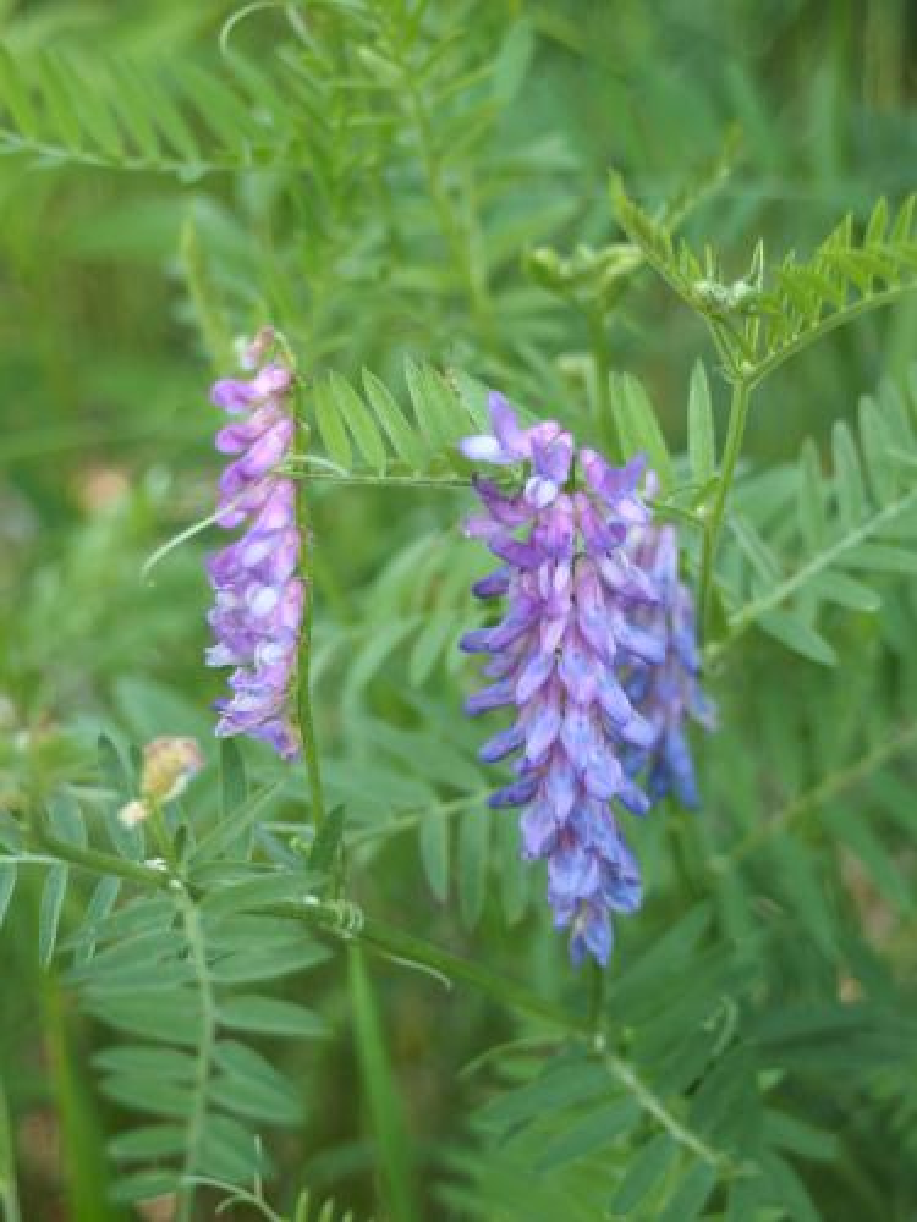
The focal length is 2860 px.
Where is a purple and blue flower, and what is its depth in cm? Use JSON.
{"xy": [260, 558], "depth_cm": 33.8}
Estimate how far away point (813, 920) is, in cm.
43.6
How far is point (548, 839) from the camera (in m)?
0.353
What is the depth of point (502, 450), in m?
0.332
